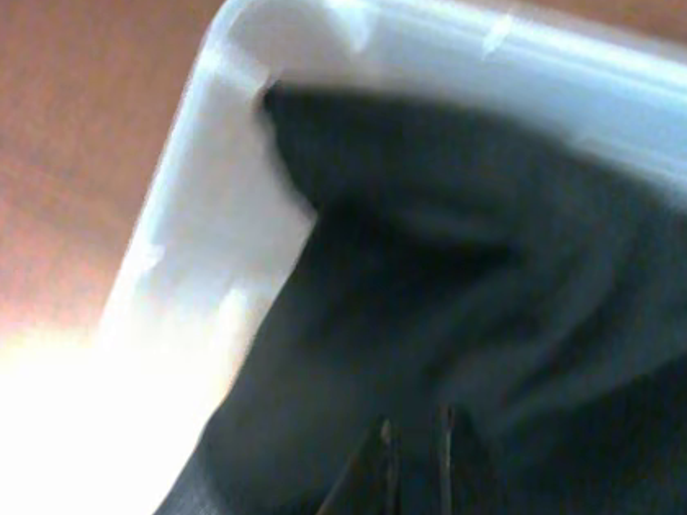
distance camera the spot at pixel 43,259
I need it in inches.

Close to 12.8 inches.

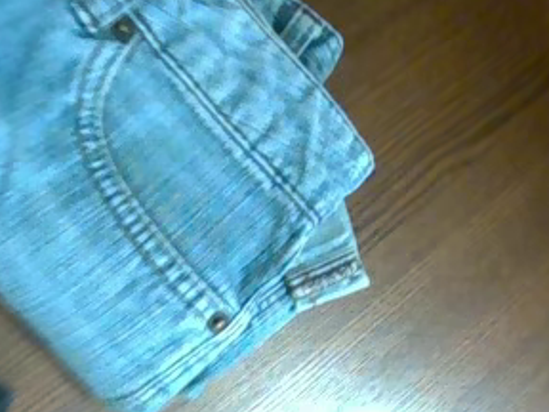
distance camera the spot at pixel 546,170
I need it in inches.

Close to 14.6 inches.

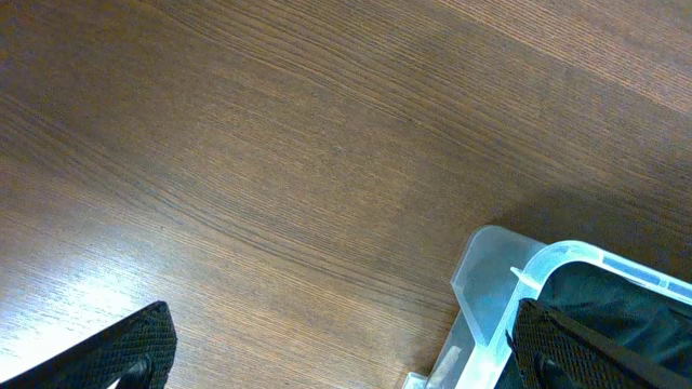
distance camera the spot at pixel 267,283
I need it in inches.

Close to 13.6 inches.

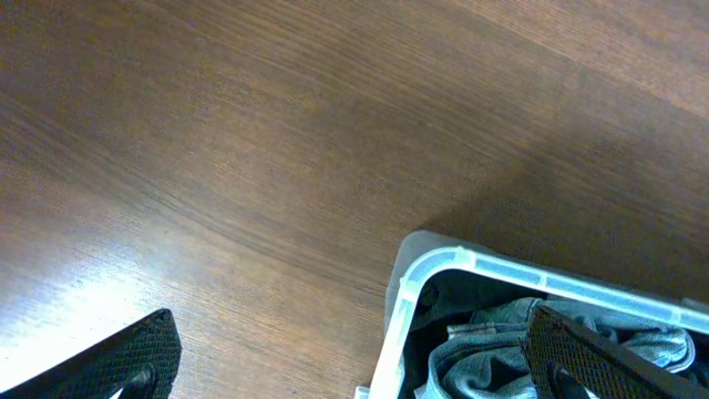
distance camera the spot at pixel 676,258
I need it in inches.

Close to 13.3 inches.

